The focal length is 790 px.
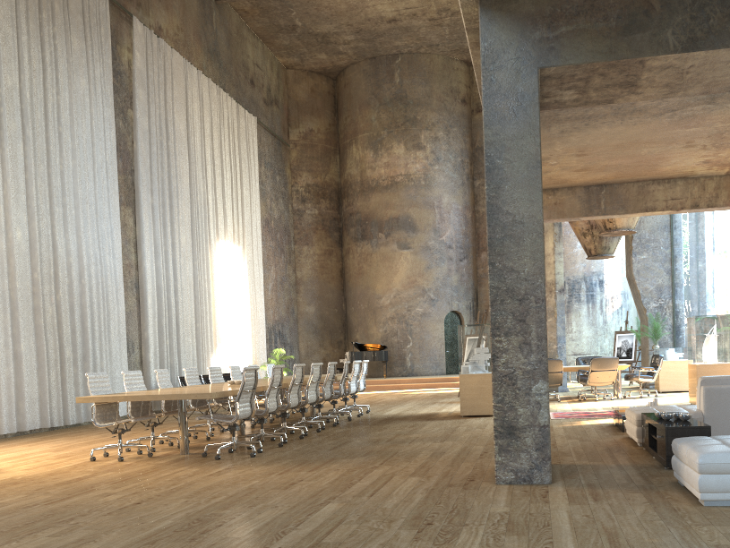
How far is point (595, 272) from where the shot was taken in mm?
26747

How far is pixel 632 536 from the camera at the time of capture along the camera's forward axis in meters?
4.21

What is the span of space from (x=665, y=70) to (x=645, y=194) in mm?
7387

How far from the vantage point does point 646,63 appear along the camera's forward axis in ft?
20.9

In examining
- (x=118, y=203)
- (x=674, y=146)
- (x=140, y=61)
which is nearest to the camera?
(x=674, y=146)

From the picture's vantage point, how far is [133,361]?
16934 millimetres

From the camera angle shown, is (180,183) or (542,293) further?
(180,183)

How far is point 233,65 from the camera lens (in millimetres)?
24502

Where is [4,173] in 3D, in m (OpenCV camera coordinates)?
(-5.82, -1.59, 13.29)

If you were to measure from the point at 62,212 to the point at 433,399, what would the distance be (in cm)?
898

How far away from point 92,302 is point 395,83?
644 inches

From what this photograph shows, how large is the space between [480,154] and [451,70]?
3079 millimetres

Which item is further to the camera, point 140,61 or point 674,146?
point 140,61

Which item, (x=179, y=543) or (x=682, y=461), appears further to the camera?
(x=682, y=461)

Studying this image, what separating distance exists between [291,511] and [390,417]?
8253 mm

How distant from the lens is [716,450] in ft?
16.4

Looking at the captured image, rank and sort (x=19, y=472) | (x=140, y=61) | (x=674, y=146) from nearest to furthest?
(x=19, y=472) → (x=674, y=146) → (x=140, y=61)

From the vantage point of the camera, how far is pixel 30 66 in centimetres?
1429

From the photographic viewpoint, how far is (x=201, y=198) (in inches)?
822

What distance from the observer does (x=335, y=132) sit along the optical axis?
101 ft

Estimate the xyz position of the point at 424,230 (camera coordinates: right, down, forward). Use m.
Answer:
(2.08, -1.48, 28.09)

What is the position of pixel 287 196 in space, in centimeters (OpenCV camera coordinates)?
(-275, -269, 2873)

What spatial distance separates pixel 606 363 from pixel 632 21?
33.6 feet
